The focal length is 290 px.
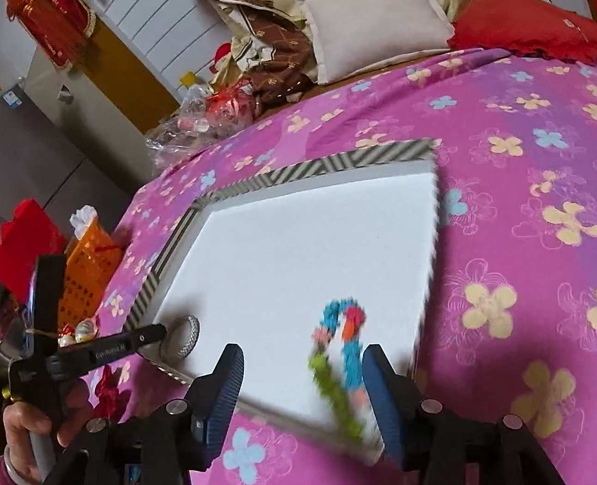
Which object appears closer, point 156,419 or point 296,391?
point 156,419

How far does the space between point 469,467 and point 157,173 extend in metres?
1.150

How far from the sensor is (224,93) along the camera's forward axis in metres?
0.847

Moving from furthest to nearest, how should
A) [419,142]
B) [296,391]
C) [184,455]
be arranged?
[419,142] > [296,391] > [184,455]

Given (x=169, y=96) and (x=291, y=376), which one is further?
(x=169, y=96)

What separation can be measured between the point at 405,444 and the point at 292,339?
146 mm

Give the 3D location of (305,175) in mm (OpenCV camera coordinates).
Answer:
(7, -71, 298)

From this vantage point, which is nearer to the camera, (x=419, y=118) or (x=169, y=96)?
(x=419, y=118)

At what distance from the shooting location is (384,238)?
21.7cm

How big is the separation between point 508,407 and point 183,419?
0.493 feet

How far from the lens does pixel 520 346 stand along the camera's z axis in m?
0.114

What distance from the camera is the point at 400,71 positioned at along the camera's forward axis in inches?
16.67

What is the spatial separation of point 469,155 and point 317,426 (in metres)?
0.260

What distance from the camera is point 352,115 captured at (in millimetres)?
361

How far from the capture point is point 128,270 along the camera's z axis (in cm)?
52.1

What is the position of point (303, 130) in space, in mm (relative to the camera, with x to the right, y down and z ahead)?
(9, -187, 451)

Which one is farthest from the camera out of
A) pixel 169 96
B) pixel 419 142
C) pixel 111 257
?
pixel 169 96

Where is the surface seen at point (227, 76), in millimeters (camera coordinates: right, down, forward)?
(-248, -603, 875)

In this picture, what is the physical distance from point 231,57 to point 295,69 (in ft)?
0.960

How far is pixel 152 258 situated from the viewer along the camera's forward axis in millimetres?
472

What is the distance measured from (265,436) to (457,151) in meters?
0.296

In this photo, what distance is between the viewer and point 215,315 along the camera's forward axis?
10.47 inches

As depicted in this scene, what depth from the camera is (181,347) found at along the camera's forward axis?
261mm
